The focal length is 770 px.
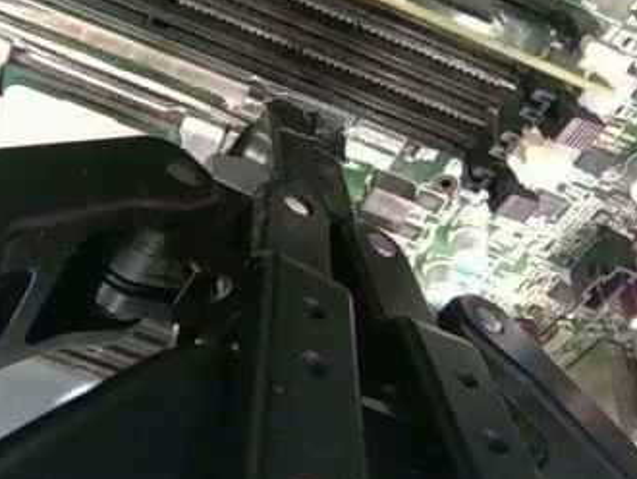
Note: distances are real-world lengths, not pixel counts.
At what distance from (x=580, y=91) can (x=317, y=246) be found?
0.060 m

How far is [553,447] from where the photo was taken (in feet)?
0.349

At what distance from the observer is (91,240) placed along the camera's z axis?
102 mm

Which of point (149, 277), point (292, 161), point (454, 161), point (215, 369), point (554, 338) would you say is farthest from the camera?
point (554, 338)

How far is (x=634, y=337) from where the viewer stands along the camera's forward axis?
0.201 meters

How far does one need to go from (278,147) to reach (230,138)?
0.025 meters

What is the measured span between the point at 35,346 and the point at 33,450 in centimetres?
3.5

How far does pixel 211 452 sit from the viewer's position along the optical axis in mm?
74

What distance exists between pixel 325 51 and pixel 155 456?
10.0 cm

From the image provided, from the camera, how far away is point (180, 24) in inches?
5.90

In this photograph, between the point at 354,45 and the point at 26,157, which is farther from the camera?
the point at 354,45

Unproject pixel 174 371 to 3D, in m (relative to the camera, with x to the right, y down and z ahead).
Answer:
(-0.015, 0.014, 0.081)

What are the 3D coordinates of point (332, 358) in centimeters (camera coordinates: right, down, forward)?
(0.1, 1.3, 8.5)

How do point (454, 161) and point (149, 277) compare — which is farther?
point (454, 161)

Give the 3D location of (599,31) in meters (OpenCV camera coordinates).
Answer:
(0.050, -0.037, 0.140)

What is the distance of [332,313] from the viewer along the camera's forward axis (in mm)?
93

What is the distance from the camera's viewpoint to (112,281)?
105 mm

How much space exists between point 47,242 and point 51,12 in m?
0.083

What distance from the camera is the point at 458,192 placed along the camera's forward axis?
176 millimetres

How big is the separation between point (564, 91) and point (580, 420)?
6.2 cm

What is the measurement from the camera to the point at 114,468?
2.64 inches

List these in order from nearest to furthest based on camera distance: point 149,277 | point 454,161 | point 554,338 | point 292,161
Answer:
point 149,277 < point 292,161 < point 454,161 < point 554,338
